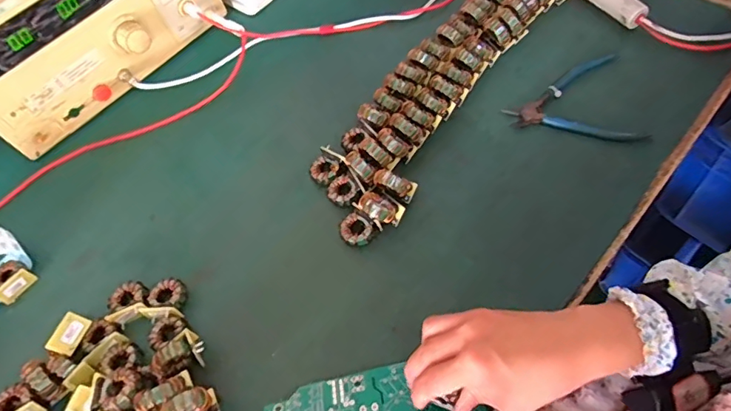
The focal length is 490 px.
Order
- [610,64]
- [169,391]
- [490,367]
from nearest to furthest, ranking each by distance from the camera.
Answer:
[490,367] < [169,391] < [610,64]

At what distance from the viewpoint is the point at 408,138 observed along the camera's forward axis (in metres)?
0.520

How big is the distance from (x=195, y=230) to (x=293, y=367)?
0.189 meters

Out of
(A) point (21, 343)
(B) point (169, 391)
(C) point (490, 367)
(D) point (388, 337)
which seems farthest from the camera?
(A) point (21, 343)

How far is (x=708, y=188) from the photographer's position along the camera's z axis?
612 millimetres

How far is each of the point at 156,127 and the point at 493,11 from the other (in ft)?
1.437

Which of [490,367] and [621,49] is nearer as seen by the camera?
[490,367]

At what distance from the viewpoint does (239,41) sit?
2.096ft

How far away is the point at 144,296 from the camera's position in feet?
1.583

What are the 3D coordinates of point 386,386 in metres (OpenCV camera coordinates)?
(0.018, 0.151, 0.412)

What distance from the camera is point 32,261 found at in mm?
531

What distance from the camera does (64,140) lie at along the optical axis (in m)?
0.620

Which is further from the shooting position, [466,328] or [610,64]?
[610,64]

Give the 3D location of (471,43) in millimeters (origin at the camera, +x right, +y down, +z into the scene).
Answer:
(125, -191, 568)

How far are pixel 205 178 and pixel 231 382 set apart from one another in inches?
8.99

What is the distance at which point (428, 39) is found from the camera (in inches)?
22.81

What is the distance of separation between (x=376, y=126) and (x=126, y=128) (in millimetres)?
308

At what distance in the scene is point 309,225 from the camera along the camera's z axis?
0.513 m

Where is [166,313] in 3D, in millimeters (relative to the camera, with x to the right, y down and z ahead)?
(-185, 100, 467)

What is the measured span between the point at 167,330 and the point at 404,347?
21.8 centimetres

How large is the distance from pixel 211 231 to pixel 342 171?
0.503 feet

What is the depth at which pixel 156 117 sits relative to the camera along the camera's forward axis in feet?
1.996

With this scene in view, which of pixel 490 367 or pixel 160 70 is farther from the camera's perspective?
pixel 160 70
